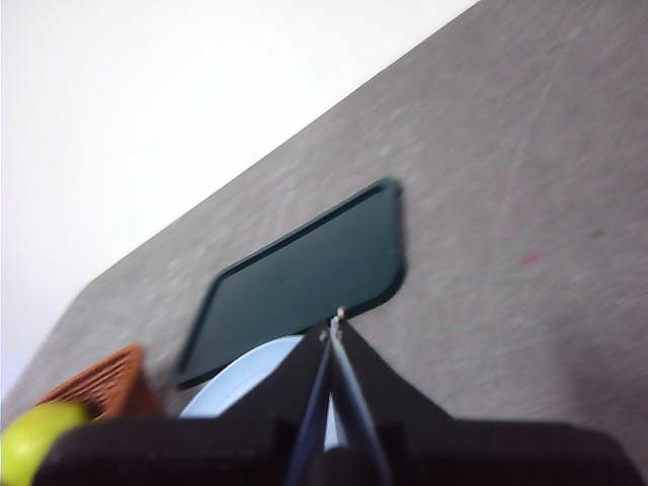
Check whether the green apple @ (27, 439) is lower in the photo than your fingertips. yes
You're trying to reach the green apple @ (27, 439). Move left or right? left
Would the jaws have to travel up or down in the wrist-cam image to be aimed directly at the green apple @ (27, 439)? down
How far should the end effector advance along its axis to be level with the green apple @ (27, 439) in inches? 7.9 inches
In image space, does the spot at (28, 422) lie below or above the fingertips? below
